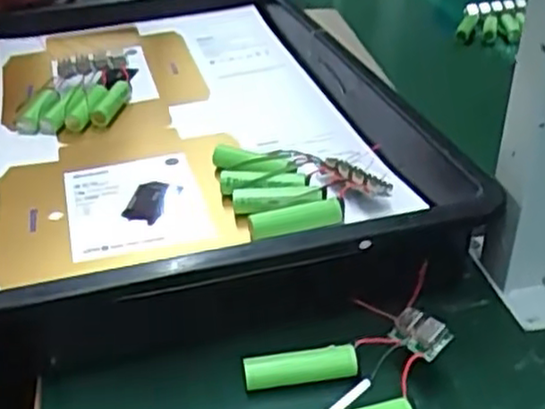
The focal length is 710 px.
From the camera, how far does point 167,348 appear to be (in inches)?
17.42

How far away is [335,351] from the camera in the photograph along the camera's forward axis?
0.42 meters

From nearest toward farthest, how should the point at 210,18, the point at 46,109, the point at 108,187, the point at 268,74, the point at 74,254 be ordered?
the point at 74,254 → the point at 108,187 → the point at 46,109 → the point at 268,74 → the point at 210,18

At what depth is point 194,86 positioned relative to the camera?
2.551 ft

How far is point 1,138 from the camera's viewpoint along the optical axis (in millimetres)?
645

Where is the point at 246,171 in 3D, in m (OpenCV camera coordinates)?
(-0.020, -0.025, 0.547)

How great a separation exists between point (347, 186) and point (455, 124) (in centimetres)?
59.4

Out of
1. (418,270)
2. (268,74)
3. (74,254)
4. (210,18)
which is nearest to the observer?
(418,270)

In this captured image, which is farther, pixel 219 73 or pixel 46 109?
pixel 219 73

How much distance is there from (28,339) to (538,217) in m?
0.31

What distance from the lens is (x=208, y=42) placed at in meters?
0.78

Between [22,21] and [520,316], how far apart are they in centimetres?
60.2

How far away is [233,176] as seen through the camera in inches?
21.30

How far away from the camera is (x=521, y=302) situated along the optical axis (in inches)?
18.36

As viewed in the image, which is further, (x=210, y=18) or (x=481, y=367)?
(x=210, y=18)

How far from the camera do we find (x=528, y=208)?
1.420 ft

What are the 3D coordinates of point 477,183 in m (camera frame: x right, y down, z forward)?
(0.127, -0.013, 0.448)

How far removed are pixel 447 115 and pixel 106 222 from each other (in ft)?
2.15

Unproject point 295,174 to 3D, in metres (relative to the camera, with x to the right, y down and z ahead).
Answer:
(0.017, -0.023, 0.533)

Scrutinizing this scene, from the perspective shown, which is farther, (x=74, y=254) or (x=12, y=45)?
(x=12, y=45)

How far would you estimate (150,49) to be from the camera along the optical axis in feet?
2.64

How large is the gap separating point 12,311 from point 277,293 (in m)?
0.15
